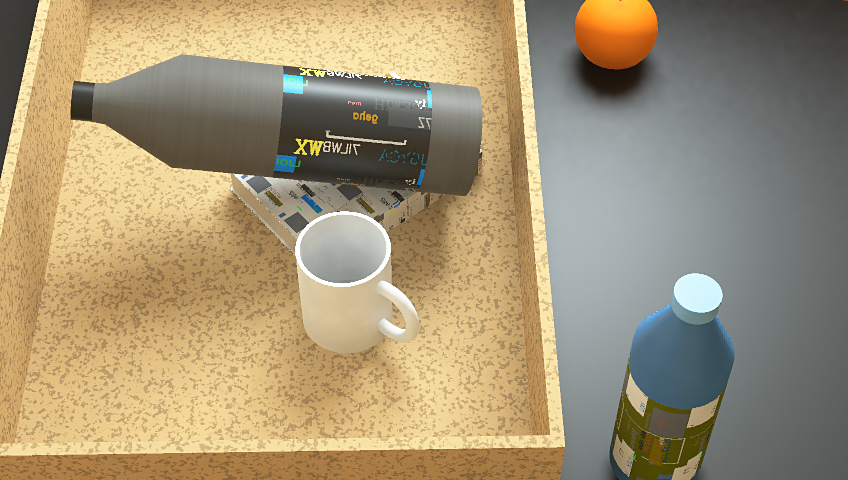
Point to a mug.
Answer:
(353, 304)

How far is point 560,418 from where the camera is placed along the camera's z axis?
92.6 cm

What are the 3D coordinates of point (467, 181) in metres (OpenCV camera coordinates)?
(0.034, -0.046, 1.111)

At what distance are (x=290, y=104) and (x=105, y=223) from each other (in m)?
0.213

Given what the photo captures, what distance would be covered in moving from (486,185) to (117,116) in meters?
0.316

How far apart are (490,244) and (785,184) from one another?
262 millimetres

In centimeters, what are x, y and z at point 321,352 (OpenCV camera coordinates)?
(-7.9, 8.7, 109.8)

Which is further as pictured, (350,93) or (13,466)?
(350,93)

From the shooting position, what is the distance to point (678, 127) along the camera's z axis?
1.249 m

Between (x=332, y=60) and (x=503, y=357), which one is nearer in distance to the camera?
(x=503, y=357)

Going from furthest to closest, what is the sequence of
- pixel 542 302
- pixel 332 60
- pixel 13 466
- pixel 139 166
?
pixel 332 60 → pixel 139 166 → pixel 542 302 → pixel 13 466

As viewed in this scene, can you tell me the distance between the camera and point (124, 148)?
122.7cm

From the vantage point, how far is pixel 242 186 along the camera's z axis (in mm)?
1177

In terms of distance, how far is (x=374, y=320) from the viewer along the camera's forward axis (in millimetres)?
1077

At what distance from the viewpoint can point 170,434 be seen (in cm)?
105.2

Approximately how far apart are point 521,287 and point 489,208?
8.9 cm

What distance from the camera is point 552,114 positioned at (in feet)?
4.127

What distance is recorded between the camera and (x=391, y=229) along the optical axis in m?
1.173
